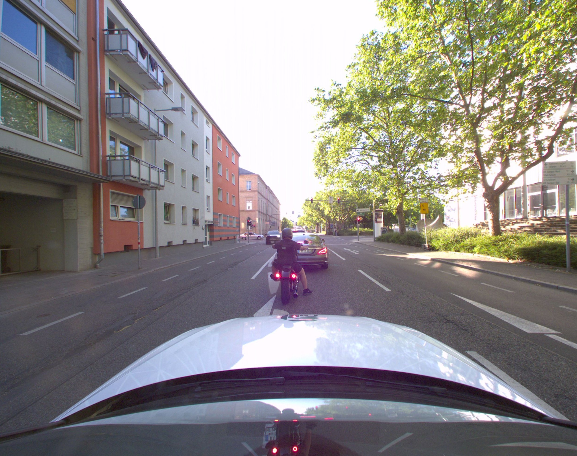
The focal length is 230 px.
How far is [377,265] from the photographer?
9.49m

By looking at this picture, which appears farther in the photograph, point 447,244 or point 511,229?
point 511,229

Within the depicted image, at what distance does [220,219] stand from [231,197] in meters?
4.48

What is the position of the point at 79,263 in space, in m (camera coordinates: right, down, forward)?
(-8.24, 1.37, 9.19)

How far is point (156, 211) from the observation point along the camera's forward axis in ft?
44.0

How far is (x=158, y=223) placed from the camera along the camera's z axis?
1395 centimetres

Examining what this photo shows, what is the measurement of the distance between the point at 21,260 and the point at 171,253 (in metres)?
6.68

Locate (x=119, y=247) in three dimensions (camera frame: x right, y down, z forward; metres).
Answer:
(-7.95, 0.89, 10.93)

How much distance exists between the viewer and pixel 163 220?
14344mm

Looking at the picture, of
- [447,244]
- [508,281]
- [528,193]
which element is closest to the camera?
[508,281]

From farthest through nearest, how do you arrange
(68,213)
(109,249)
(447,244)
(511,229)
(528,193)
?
(528,193), (511,229), (447,244), (109,249), (68,213)

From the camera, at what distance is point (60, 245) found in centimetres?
938

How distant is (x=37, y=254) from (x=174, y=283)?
22.9ft

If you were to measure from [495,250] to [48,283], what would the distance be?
16954mm

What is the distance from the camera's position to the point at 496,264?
8654 millimetres

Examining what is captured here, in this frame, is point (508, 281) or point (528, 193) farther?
point (528, 193)

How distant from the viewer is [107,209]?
1030 cm

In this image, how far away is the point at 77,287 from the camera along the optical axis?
701 cm

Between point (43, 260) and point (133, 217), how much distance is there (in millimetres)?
3921

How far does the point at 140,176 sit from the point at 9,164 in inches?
163

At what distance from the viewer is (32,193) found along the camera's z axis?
818 cm

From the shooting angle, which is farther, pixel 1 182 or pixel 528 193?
pixel 528 193

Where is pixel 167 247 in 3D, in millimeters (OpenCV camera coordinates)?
(-7921, 1293, 15119)
